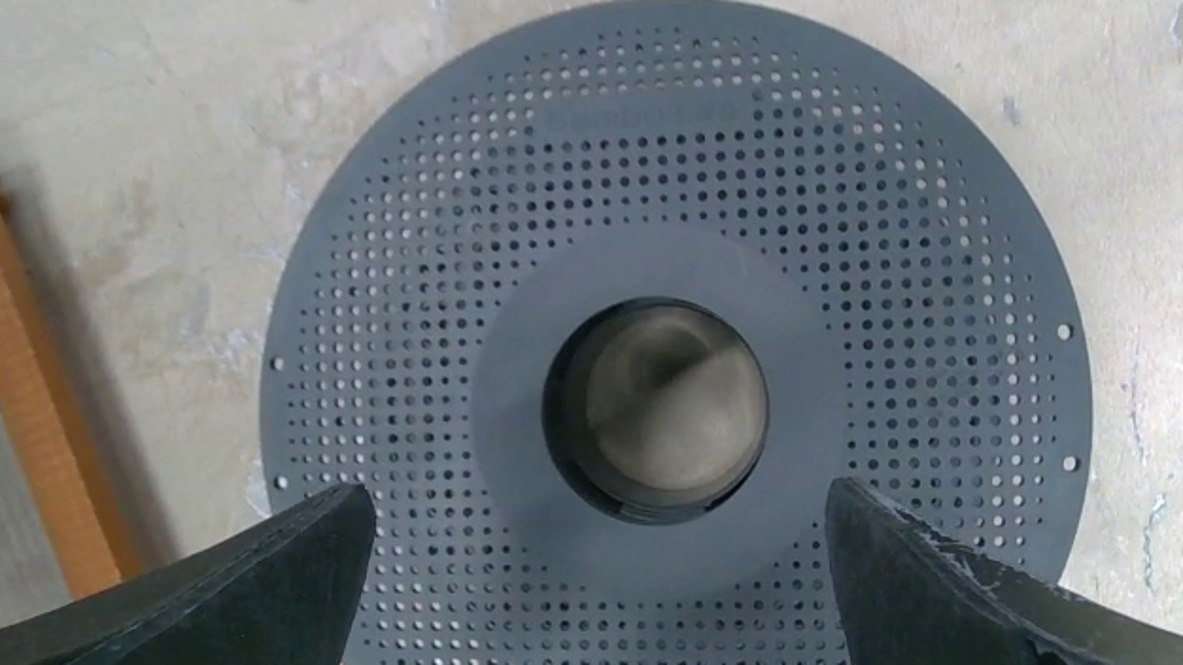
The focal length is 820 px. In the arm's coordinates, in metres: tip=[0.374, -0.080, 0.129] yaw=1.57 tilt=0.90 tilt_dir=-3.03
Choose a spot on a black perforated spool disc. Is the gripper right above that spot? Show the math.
Black perforated spool disc: pixel (681, 150)
Spot straight below the gripper: (663, 460)
Offset right in the image ≈ 0.011 m
Offset up in the image ≈ 0.078 m
Image right, in the arm's axes = (cos(yaw), sin(yaw)) = (cos(1.57), sin(1.57)) = (0.001, 1.000)
Image up, in the arm's axes = (-sin(yaw), cos(yaw)) = (-1.000, 0.001)
Move = offset right * image right + offset up * image up = 0.011 * (0.001, 1.000) + 0.078 * (-1.000, 0.001) = (-0.078, 0.011) m
Goal = tip + move = (0.374, -0.080) + (-0.078, 0.011) = (0.296, -0.069) m
Length of the move = sqrt((-0.078)^2 + 0.011^2) = 0.079 m
Lined up (within 0.02 m)? 0.079 >= 0.02, so no
